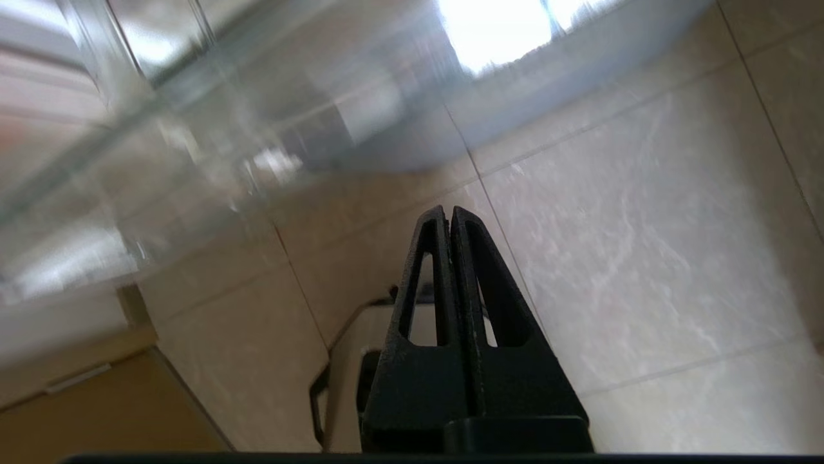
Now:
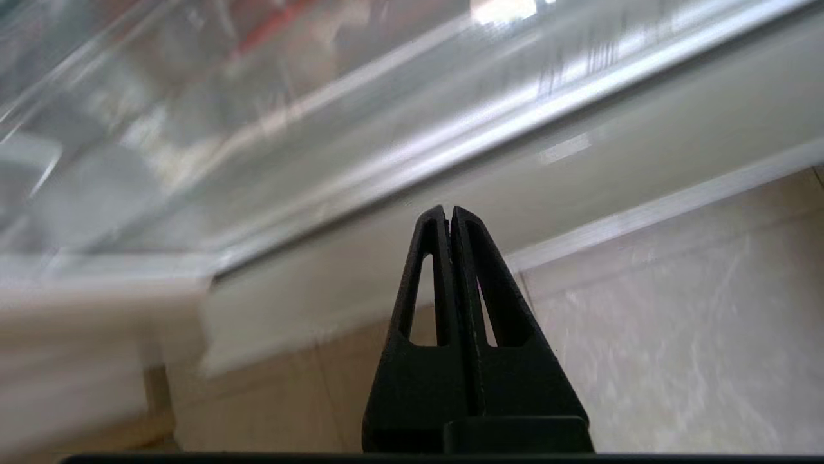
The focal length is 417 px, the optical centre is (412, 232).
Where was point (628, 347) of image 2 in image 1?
[567, 207]
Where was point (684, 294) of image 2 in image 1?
[615, 154]
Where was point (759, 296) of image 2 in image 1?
[679, 147]
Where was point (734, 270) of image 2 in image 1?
[658, 126]
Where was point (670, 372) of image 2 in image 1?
[603, 225]
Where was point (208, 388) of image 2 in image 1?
[184, 299]
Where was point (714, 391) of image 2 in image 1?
[640, 236]
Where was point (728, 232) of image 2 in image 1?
[653, 92]
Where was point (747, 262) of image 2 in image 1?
[669, 118]
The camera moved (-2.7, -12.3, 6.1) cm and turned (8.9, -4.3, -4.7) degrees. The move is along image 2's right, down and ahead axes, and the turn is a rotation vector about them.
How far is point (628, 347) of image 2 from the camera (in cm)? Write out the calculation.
In image 1: (567, 207)
Lens distortion: small
Without the rotation = (567, 207) rotated by (-8.9, 4.3, 4.7) degrees = (604, 287)
Parallax in y = 287 − 347 = -60 px
Pixels from centre = 287 − 232 = 55 px
Depth = (focal length × move down − pixels from centre × move ahead) ÷ parallax = (417 × (-12.3) − 55 × 6.1) ÷ (-60) = (-5129.1 − 335.5) ÷ (-60) = -5464.6 ÷ (-60) = 91.1 cm
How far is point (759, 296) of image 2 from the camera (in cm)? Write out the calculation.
In image 1: (679, 147)
Lens distortion: small
Without the rotation = (679, 147) rotated by (-8.9, 4.3, 4.7) degrees = (724, 234)
Parallax in y = 234 − 296 = -62 px
Pixels from centre = 234 − 232 = 2 px
Depth = (focal length × move down − pixels from centre × move ahead) ÷ parallax = (417 × (-12.3) − 2 × 6.1) ÷ (-62) = (-5129.1 − 12.2) ÷ (-62) = -5141.3 ÷ (-62) = 82.9 cm
